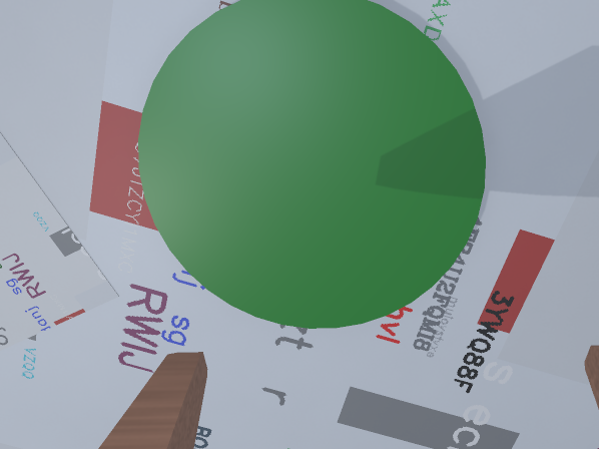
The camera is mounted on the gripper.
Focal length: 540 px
[request] Tell me how much farther the gripper must advance to line up with the coaster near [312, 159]. Give it in meters. Format: JSON
[reply] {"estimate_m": 0.07}
[request] Could you tell me how far to the left or right the coaster is from the fingers? Give it in meters. Format: JSON Use signs: + is right.
[reply] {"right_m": -0.02}
[request] How far from the tips of my gripper is pixel [563, 364]? Give it in meters. Format: JSON
[reply] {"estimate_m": 0.10}
[request] Under 0.09 m from my fingertips to pixel [0, 402]? Format: JSON
[reply] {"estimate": false}
